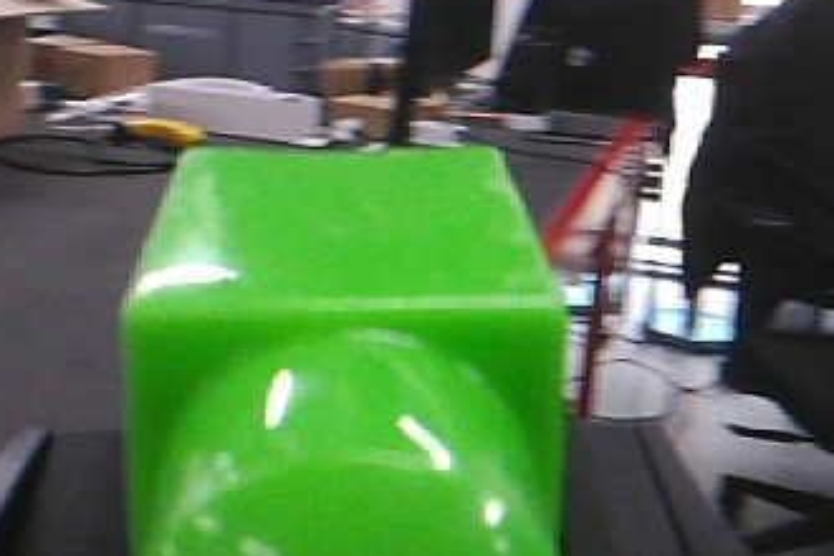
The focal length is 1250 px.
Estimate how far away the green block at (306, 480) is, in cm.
9.2
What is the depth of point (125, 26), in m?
2.646
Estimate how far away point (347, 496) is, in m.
0.080
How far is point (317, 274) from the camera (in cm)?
9.6
